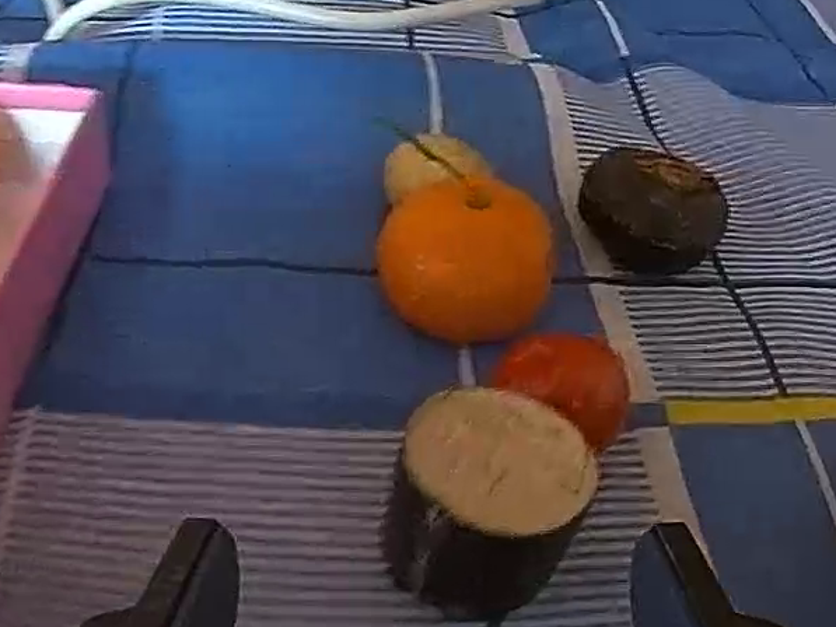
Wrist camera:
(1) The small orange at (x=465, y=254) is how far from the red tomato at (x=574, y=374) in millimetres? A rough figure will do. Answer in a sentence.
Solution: A string stretched from the red tomato at (x=574, y=374) to the small orange at (x=465, y=254) would measure 38 millimeters.
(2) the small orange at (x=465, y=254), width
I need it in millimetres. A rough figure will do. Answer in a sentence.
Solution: To fit around the small orange at (x=465, y=254), the fingers should spread 39 millimeters.
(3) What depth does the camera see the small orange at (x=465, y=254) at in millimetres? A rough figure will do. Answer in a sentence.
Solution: From where the picture was taken, the small orange at (x=465, y=254) is about 186 millimeters away.
